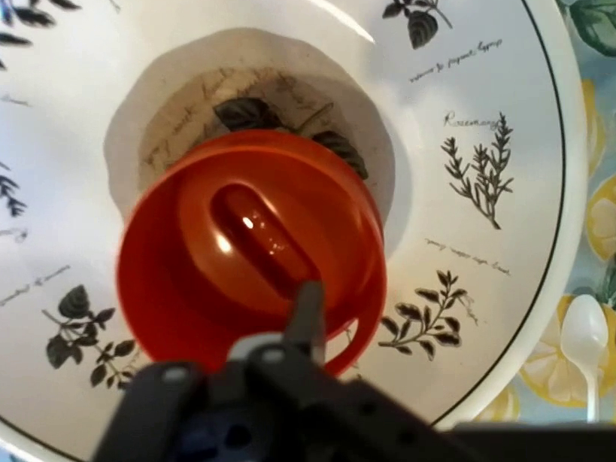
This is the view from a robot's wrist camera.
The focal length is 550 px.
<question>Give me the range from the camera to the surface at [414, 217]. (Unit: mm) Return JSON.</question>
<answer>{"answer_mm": 303}</answer>
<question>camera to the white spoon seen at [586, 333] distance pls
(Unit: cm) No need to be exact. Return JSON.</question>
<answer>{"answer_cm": 33}</answer>
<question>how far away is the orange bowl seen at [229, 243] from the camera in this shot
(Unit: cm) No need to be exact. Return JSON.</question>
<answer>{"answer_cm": 30}</answer>
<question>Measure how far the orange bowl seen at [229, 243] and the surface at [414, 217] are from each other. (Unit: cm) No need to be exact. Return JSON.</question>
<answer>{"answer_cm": 10}</answer>
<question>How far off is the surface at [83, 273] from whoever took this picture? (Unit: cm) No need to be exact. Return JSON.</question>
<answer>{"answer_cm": 32}</answer>
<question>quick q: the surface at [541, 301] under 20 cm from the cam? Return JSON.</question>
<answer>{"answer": false}</answer>
